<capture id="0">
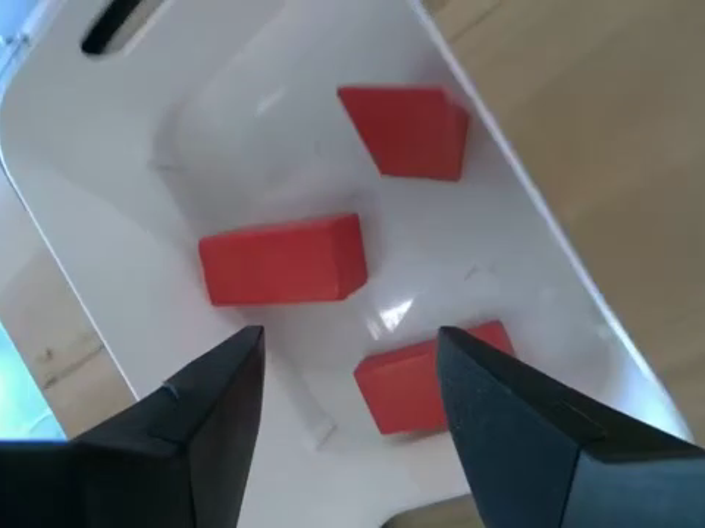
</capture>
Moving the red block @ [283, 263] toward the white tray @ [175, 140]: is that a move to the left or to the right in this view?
left
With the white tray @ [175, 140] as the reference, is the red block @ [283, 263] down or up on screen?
down
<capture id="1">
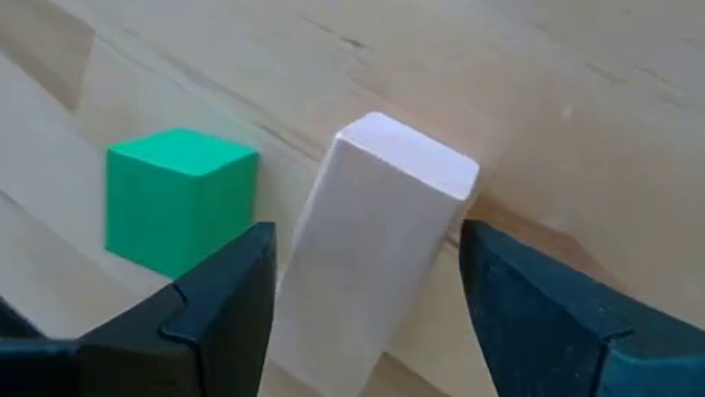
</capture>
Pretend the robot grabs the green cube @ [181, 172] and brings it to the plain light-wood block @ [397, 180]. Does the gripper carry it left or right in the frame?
right
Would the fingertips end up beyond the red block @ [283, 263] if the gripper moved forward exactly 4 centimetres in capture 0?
Nope
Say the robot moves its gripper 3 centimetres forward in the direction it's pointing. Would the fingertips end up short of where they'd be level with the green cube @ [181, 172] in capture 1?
Nope
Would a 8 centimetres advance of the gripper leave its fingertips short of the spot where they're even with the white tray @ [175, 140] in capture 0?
Yep
